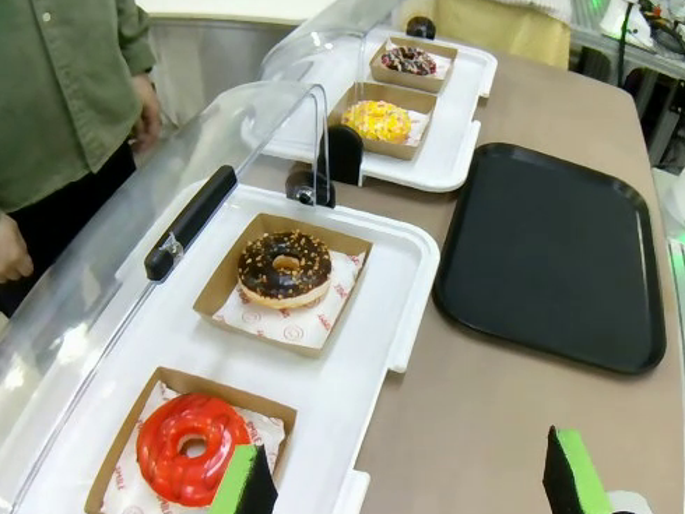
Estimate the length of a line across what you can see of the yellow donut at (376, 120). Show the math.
Physical span ≈ 9.2 cm
Edge pixels: (343, 116), (409, 125)
Apparent span = √((409 - 343)² + (125 - 116)²) = 67 px
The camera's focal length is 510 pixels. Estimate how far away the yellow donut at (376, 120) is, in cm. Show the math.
Depth = focal length × physical span / apparent span = 510 × 9.2 / 67 = 70.0 cm
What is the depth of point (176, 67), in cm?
119.3
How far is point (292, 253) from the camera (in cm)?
50.2
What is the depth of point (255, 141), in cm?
35.6
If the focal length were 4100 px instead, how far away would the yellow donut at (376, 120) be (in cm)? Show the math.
Depth = focal length × physical span / apparent span = 4100 × 9.2 / 67 = 563.0 cm
